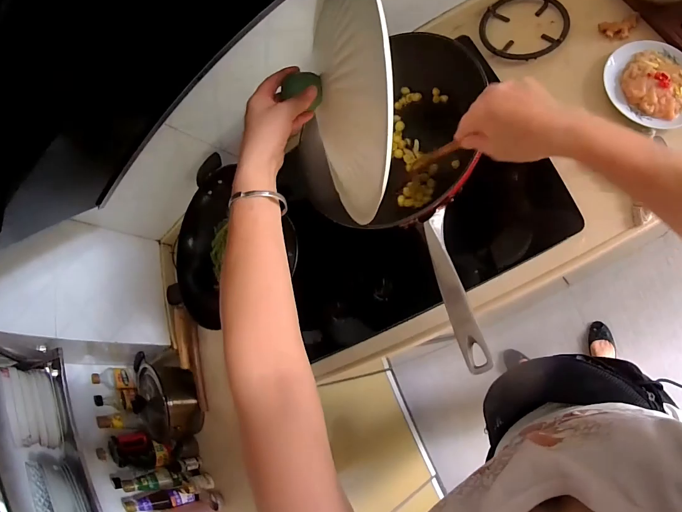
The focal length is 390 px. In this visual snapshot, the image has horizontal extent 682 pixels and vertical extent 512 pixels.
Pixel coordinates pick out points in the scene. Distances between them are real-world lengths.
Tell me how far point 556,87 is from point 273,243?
1.663 feet

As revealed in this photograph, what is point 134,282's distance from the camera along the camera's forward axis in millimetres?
1027

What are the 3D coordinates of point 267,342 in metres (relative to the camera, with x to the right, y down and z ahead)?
(-0.061, 0.069, 0.303)

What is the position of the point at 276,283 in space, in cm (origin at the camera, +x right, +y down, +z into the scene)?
(-5.7, 2.4, 33.6)

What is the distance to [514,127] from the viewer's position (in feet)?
0.901

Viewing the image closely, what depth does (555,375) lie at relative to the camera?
1.364 feet

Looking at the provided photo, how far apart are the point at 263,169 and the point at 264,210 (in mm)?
42

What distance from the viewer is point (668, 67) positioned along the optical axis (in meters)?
0.383

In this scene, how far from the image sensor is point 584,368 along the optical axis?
15.42 inches

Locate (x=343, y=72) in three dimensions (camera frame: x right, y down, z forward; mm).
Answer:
(-5, -175, 345)

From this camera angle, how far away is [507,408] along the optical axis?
1.484ft

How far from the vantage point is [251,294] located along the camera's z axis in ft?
1.045

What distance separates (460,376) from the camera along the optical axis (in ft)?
3.928

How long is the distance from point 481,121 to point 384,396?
1118 millimetres

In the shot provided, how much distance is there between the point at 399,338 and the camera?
0.651 meters
